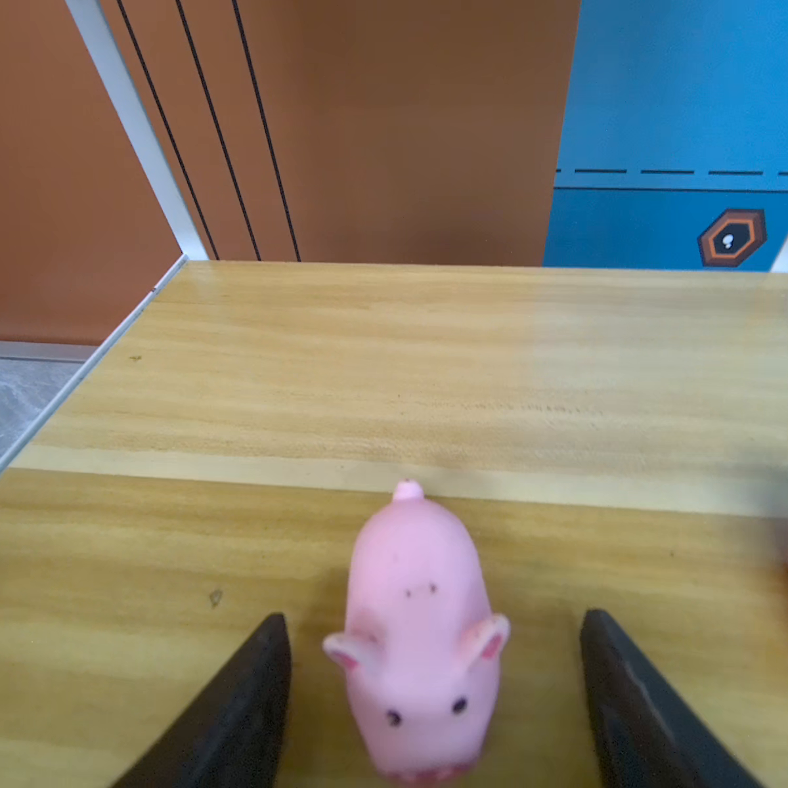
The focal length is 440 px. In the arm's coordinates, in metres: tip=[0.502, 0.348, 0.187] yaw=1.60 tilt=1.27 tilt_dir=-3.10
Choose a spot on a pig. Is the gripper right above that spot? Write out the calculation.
Pig: pixel (419, 634)
Going straight down, the gripper lands at: (430, 632)
Offset right in the image ≈ -0.001 m
Offset up in the image ≈ -0.005 m
Image right, in the arm's axes = (cos(yaw), sin(yaw)) = (cos(1.60), sin(1.60)) = (-0.029, 1.000)
Image up, in the arm's axes = (-sin(yaw), cos(yaw)) = (-1.000, -0.029)
Move = offset right × image right + offset up × image up = -0.001 × (-0.029, 1.000) + (-0.005) × (-1.000, -0.029) = (0.005, -0.001) m
Goal = tip + move = (0.502, 0.348) + (0.005, -0.001) = (0.507, 0.347) m
Distance to move = √(0.005² + (-0.001)²) = 0.005 m
Lined up (within 0.02 m)? 0.005 < 0.02, so yes
